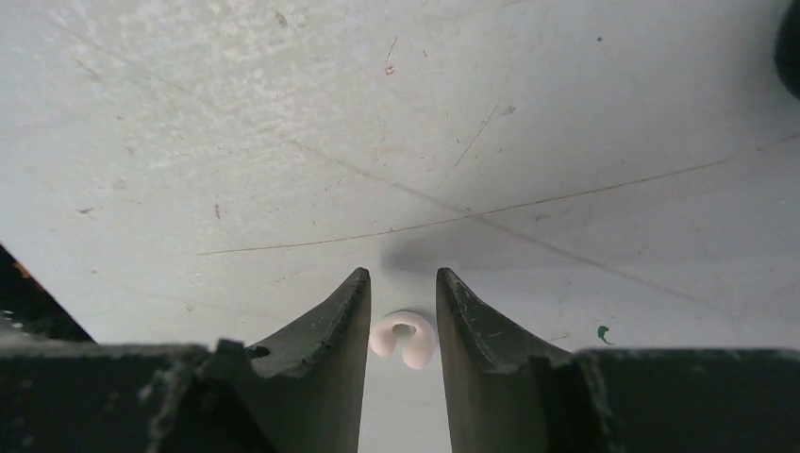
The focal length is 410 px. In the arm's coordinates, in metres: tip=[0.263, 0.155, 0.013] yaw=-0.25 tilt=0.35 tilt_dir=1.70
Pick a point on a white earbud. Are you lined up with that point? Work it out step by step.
White earbud: pixel (421, 344)
Where the gripper would land: (404, 261)
Offset right in the picture ≈ 0.007 m
Offset up in the picture ≈ -0.047 m
Picture right, in the arm's axes = (cos(yaw), sin(yaw)) = (cos(-0.25), sin(-0.25)) = (0.969, -0.247)
Picture up, in the arm's axes = (-sin(yaw), cos(yaw)) = (0.247, 0.969)
Move = offset right · picture right + offset up · picture up = 0.007 · (0.969, -0.247) + (-0.047) · (0.247, 0.969) = (-0.005, -0.047) m
New position = tip + move = (0.263, 0.155) + (-0.005, -0.047) = (0.258, 0.108) m
Distance to move = √((-0.005)² + (-0.047)²) = 0.047 m
Lined up (within 0.02 m)? 0.047 ≥ 0.02, so no
